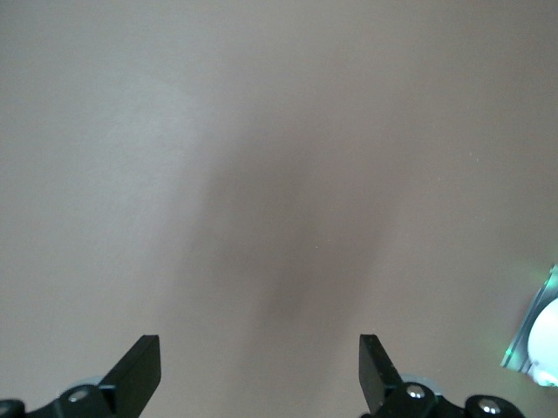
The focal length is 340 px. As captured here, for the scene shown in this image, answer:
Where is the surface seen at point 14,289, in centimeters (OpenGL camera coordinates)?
(-29.0, -8.3, -36.3)

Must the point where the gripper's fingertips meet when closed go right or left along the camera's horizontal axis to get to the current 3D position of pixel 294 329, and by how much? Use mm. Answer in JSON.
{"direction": "right", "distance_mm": 27}

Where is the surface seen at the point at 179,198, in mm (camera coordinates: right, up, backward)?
(-119, 17, -391)

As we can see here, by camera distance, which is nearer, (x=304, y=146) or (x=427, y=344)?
(x=304, y=146)

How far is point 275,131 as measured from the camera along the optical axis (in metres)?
0.41

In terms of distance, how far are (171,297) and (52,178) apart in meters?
0.18

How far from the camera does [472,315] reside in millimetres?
530

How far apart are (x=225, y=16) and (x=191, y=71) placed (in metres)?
0.07

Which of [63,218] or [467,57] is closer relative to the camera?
[63,218]

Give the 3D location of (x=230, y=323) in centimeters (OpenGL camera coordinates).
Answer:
(-6.5, -14.2, -43.1)

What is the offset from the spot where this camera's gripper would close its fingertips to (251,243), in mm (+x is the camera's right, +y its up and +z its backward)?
(-27, 24, -257)

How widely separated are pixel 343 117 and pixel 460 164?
19.3 cm

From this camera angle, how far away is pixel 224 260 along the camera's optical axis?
416mm

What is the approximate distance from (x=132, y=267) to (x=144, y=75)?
21.5 centimetres

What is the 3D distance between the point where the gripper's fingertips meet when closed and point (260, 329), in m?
0.29

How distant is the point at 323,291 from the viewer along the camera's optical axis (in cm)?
45.7

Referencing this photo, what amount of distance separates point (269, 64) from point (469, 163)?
315 millimetres

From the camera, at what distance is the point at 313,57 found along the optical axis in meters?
0.40

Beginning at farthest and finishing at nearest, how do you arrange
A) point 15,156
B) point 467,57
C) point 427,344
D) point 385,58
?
point 427,344
point 467,57
point 385,58
point 15,156

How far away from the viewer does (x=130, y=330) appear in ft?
1.32

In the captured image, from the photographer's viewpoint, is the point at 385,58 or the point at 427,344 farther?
the point at 427,344

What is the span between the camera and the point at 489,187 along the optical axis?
49.7 cm

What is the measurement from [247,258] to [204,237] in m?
0.06

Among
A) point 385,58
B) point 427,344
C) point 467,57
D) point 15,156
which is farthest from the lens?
point 427,344

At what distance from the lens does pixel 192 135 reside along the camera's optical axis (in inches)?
15.09

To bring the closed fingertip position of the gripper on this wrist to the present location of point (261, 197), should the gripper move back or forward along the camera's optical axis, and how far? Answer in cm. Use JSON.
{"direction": "forward", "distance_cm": 25.0}

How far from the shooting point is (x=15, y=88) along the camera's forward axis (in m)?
0.34
